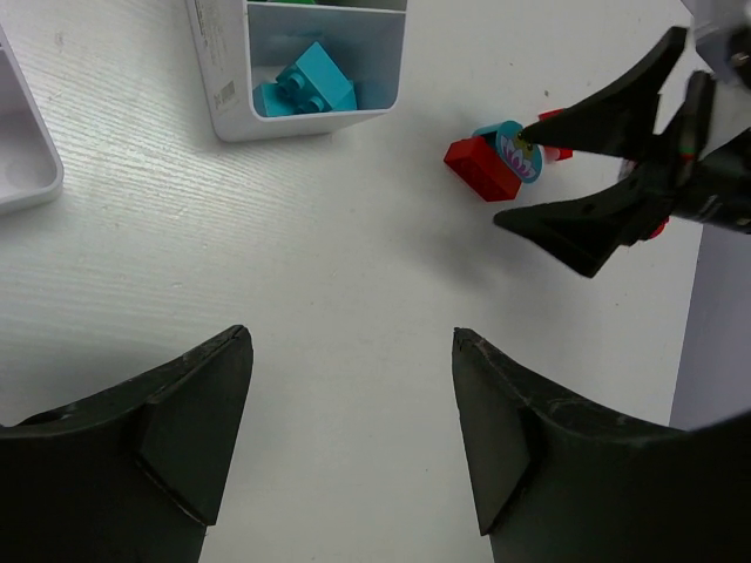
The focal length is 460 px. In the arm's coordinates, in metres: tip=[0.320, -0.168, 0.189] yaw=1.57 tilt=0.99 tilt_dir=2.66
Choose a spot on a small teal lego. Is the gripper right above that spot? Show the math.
Small teal lego: at (313, 82)
Going straight down, the gripper lands at: (201, 301)
Error right in the picture ≈ 0.042 m
Error up in the picture ≈ 0.123 m
Picture right, in the arm's axes = (cos(yaw), sin(yaw)) = (cos(1.57), sin(1.57)) = (0.001, 1.000)
Picture up, in the arm's axes = (-sin(yaw), cos(yaw)) = (-1.000, 0.001)
Move = error right × picture right + error up × picture up = 0.042 × (0.001, 1.000) + 0.123 × (-1.000, 0.001) = (-0.123, 0.042) m
Target = tip + move = (0.320, -0.168) + (-0.123, 0.042) = (0.197, -0.126) m
Length of the move = √((-0.123)² + 0.042²) = 0.130 m
Lined up (within 0.02 m)? 0.130 ≥ 0.02, so no
